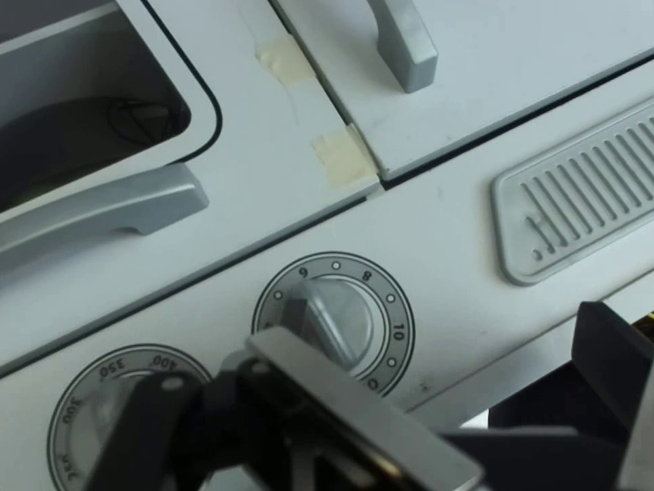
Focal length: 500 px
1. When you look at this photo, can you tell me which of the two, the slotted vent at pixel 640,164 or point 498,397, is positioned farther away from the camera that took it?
slotted vent at pixel 640,164
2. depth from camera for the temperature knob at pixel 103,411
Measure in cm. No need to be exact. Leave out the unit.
17
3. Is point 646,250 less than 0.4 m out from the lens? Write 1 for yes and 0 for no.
1
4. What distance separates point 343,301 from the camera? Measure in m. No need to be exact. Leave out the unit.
0.18
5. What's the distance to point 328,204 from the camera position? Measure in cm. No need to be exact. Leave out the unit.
19
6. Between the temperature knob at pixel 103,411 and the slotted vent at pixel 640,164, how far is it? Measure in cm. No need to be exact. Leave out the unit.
22
